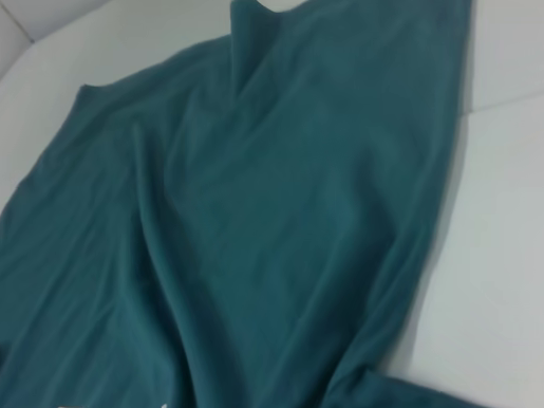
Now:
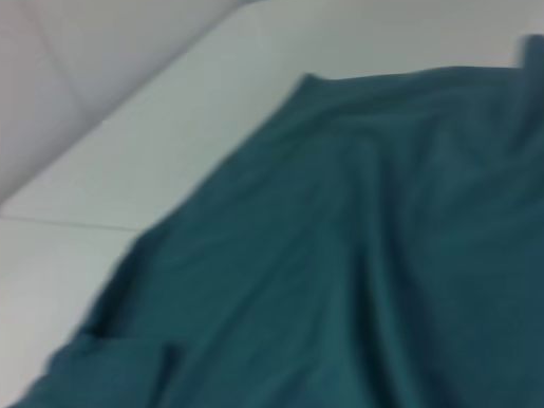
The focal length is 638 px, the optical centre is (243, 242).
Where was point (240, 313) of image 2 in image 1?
[50, 298]
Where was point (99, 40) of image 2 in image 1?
out of view
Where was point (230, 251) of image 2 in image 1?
[38, 252]
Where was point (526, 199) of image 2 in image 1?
[251, 129]
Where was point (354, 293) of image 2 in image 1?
[134, 246]
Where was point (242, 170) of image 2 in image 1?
[40, 184]
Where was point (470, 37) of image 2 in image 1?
[207, 17]
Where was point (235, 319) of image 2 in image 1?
[46, 305]
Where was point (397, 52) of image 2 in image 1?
[155, 46]
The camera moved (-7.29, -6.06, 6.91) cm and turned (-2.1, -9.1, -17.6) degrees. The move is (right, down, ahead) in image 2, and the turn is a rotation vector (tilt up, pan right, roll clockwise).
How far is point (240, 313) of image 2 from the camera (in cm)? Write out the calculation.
In image 1: (50, 298)
Lens distortion: small
Without the rotation = (50, 298) rotated by (2.1, 9.1, 17.6) degrees = (151, 230)
Disparity in x = 151 - 240 = -89 px
Pixels from centre = 151 - 243 = -92 px
Depth = (focal length * move right - pixels from centre * move ahead) / disparity = (638 * (-7.29) - (-92) * 6.91) / (-89) = (-4651.02 - (-635.72)) / (-89) = -4015.3 / (-89) = 45.1 cm
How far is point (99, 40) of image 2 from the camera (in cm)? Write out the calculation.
In image 1: out of view, so can't triangulate
Depth ~ 96.2 cm
